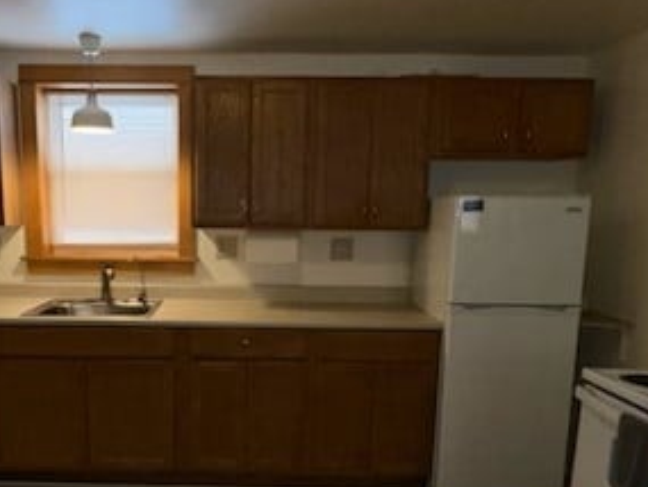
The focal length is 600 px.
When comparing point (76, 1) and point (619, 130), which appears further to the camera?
point (619, 130)

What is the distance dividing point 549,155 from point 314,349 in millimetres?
1595

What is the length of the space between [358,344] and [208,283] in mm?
1022

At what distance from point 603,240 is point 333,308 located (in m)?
1.43

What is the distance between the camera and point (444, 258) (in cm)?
308

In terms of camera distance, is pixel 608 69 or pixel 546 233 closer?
pixel 546 233

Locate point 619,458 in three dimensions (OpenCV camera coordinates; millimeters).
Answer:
(843, 640, 1855)

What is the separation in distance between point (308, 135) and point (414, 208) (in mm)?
686

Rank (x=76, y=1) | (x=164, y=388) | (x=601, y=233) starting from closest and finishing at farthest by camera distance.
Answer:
(x=76, y=1)
(x=164, y=388)
(x=601, y=233)

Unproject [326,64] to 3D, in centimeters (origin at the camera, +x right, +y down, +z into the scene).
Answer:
(-2, -98, 355)

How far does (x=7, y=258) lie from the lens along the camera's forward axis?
3.34 meters

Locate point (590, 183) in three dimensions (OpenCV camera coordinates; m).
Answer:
(1.41, -0.30, 3.60)

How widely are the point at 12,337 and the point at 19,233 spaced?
0.82m

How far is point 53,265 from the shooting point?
132 inches

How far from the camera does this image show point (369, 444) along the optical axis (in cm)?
304

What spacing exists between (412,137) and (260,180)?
0.83 meters

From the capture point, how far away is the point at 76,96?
3.38m

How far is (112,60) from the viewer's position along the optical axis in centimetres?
331

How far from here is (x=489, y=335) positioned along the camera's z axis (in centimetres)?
296

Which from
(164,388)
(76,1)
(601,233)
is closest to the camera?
(76,1)

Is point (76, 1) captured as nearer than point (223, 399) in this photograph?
Yes

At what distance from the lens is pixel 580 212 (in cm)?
296

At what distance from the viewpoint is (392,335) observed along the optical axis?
3.03m
